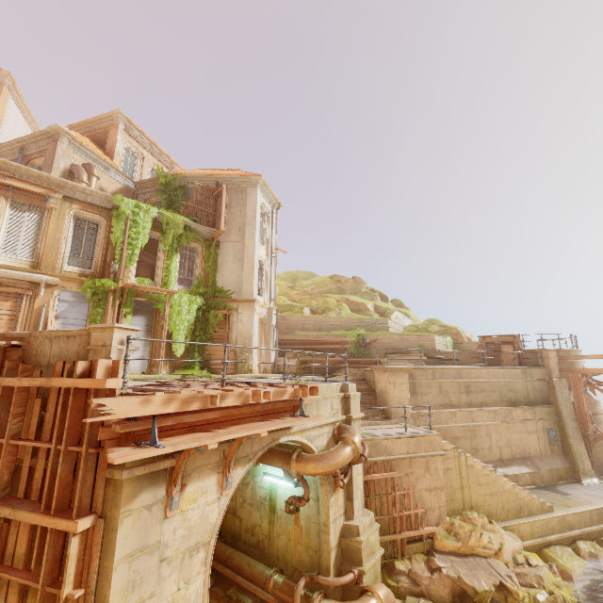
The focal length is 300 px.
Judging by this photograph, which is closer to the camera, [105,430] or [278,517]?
[105,430]

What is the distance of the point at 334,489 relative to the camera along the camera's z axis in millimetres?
8859

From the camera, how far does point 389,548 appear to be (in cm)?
1012

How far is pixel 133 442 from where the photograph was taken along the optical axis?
4.57m

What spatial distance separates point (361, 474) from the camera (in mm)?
9773

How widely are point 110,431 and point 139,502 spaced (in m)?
1.20

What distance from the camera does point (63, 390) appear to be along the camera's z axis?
4.69 metres

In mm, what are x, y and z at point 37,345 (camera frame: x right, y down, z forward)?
(-4992, 828, 5695)

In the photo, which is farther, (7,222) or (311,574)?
(7,222)

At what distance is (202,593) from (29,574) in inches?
105

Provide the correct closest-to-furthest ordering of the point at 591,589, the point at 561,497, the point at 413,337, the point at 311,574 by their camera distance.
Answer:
the point at 311,574
the point at 591,589
the point at 561,497
the point at 413,337

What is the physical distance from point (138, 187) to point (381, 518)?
23368 millimetres

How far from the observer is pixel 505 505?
1187 cm

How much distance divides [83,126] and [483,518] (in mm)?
31197

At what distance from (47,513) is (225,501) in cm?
283

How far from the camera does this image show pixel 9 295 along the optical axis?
12.8 metres

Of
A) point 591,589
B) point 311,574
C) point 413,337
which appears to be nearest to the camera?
point 311,574

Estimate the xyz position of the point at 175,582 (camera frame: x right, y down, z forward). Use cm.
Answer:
(-208, 465, 499)

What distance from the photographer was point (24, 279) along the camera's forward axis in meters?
12.9

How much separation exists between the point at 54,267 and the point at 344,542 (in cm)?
1606

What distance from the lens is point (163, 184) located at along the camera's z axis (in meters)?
19.9

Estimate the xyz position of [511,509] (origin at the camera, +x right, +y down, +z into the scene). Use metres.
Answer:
(8.28, 8.20, 11.91)

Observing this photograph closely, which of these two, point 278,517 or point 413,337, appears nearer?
point 278,517
